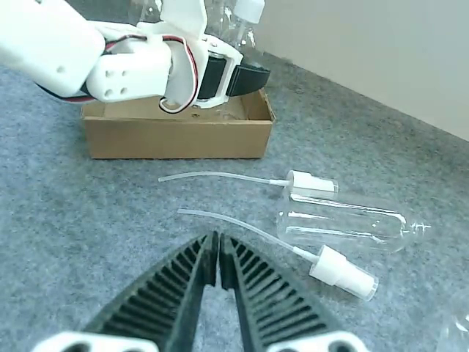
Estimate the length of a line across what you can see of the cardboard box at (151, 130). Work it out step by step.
Real size ≈ 14.8 cm
Edges: (86, 134), (272, 123)
Apparent size = √((272 - 86)² + (134 - 123)²) = 186 px
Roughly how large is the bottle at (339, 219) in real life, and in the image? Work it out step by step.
Real size ≈ 12.7 cm
Edges: (278, 213), (427, 230)
Apparent size = √((427 - 278)² + (230 - 213)²) = 150 px
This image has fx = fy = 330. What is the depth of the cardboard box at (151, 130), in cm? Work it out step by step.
Depth = focal length · real size / apparent size = 330 · 14.8 / 186 = 26.3 cm
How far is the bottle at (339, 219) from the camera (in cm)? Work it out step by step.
Depth = focal length · real size / apparent size = 330 · 12.7 / 150 = 27.9 cm
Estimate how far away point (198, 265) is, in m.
0.108
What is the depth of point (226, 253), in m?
0.114
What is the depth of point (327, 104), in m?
0.405
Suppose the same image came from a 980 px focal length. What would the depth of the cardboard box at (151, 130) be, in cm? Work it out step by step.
Depth = focal length · real size / apparent size = 980 · 14.8 / 186 = 78.0 cm
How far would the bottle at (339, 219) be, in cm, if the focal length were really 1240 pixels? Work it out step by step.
Depth = focal length · real size / apparent size = 1240 · 12.7 / 150 = 105.0 cm
